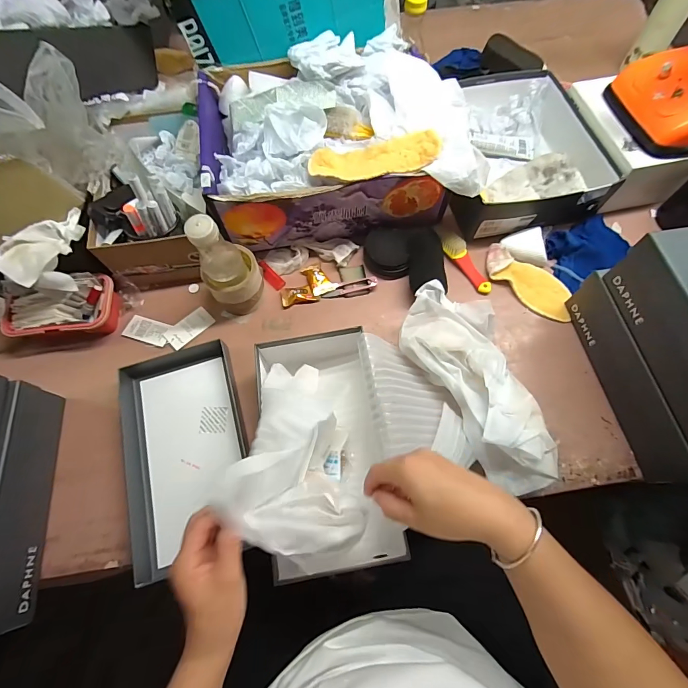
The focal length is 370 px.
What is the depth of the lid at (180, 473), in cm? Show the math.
Opposite edges: (147, 359), (165, 578)
True size ~ 32.1 cm
Size in the image = sqrt((165 - 147)**2 + (578 - 359)**2) = 220 px
Depth = focal length * true size / size in the image = 370 * 32.1 / 220 = 54.0 cm
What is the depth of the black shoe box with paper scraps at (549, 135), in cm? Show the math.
Opposite edges: (450, 195), (611, 195)
True size ~ 30.9 cm
Size in the image = 611 - 450 = 161 px
Depth = focal length * true size / size in the image = 370 * 30.9 / 161 = 71.0 cm
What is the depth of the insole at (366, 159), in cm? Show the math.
Opposite edges: (308, 171), (441, 148)
True size ~ 20.5 cm
Size in the image = sqrt((441 - 308)**2 + (171 - 148)**2) = 135 px
Depth = focal length * true size / size in the image = 370 * 20.5 / 135 = 56.2 cm
